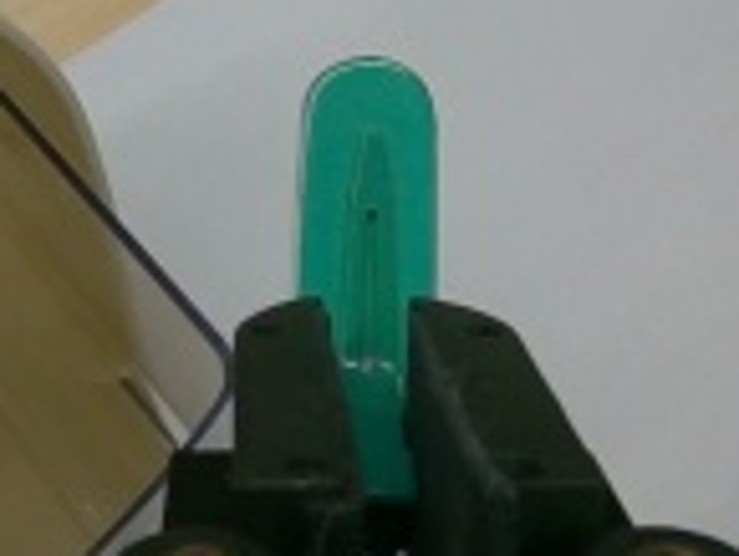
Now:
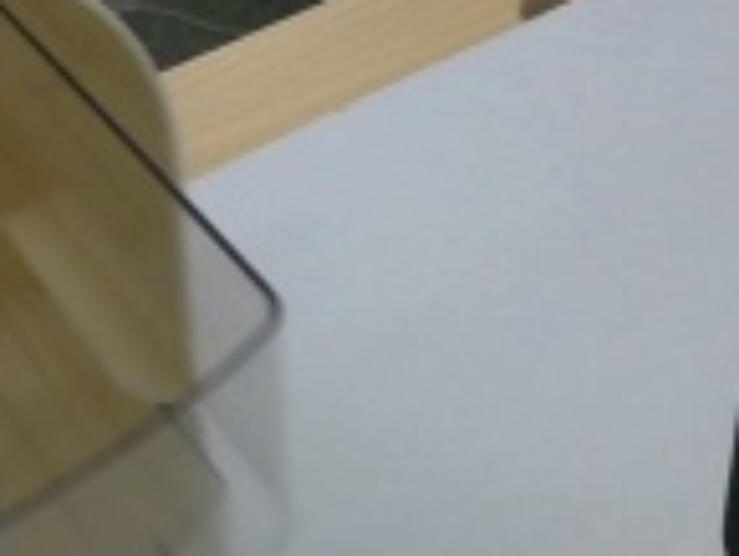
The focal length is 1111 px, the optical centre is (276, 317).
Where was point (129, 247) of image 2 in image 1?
[53, 218]
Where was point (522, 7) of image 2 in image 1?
out of view
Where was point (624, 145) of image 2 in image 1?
out of view
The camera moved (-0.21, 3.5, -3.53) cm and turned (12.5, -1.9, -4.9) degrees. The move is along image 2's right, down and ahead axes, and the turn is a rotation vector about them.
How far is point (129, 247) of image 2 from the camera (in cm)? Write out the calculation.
In image 1: (53, 218)
Lens distortion: small
With the camera's turn undone = (53, 218) rotated by (-12.5, 1.9, 4.9) degrees = (89, 444)
Shift in y = 444 − 247 = 197 px
Pixels from centre = 444 − 317 = 127 px
Depth = (focal length × move down − pixels from centre × move ahead) ÷ shift = (1111 × 3.5 − 127 × (-3.53)) ÷ 197 = (3888.5 − (-448.31)) ÷ 197 = 4336.81 ÷ 197 = 22.0 cm
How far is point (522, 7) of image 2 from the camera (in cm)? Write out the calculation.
In image 1: out of view, so can't triangulate
Depth by eye ≈ 54.9 cm
